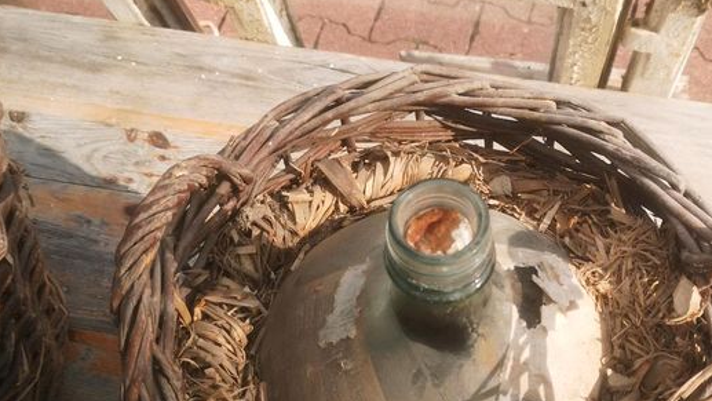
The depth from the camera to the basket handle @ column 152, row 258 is 81.1 cm.
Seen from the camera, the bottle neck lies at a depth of 76.7 cm.
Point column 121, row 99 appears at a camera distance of 123.9 cm.
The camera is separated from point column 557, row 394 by 84.3 cm.
